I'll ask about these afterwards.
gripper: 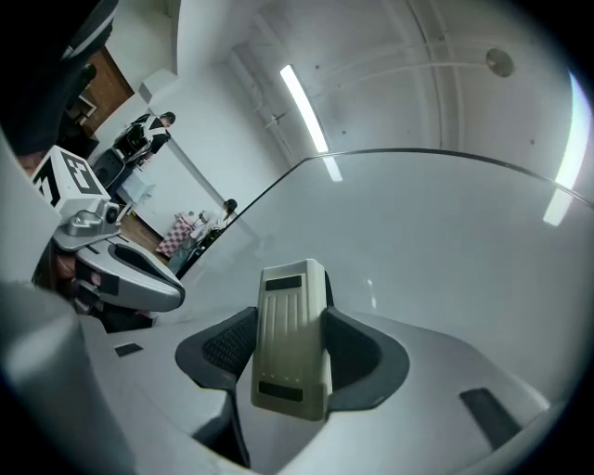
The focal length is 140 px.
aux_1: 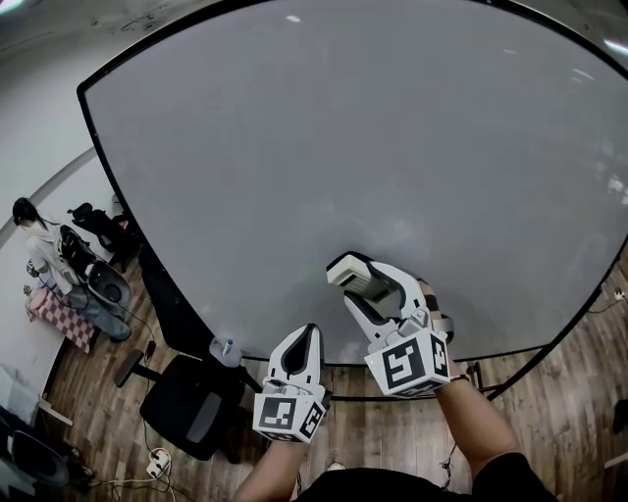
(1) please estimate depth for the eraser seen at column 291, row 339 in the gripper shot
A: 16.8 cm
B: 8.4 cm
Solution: B
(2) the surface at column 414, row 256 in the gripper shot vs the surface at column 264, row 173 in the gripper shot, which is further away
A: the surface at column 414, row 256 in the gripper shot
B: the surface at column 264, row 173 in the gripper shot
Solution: B
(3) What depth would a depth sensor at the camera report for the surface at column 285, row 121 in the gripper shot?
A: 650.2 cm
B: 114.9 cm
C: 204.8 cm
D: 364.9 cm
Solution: C
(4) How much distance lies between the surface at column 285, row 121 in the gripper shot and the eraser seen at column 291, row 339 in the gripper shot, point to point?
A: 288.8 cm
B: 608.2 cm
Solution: A
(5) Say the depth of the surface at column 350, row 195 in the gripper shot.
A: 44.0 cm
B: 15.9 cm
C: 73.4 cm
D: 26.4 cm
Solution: D
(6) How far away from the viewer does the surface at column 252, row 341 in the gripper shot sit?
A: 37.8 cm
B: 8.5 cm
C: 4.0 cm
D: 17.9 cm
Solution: B
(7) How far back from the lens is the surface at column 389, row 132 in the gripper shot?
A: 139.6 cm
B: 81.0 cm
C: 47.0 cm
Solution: A
